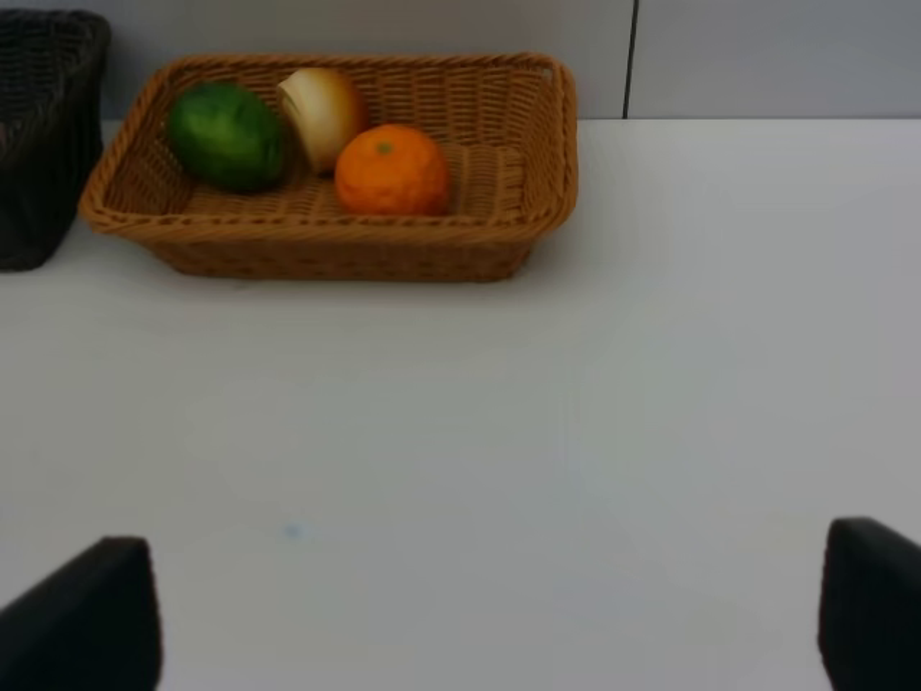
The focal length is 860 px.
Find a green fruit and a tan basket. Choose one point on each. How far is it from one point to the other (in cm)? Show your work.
Green fruit: pixel (226, 136), depth ≈ 56.8 cm
Tan basket: pixel (533, 157), depth ≈ 59.3 cm
Difference in the image plane ≈ 20.2 cm
Depth difference = 59.3 − 56.8 = 2.5 cm
Total distance = √(difference in the image plane² + depth difference²) = √(20.2² + 2.5²) = 20.4 cm
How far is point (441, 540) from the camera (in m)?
0.418
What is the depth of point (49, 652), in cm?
9.3
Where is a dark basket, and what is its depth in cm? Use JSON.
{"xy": [43, 130], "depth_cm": 52.4}
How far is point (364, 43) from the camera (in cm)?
63.4
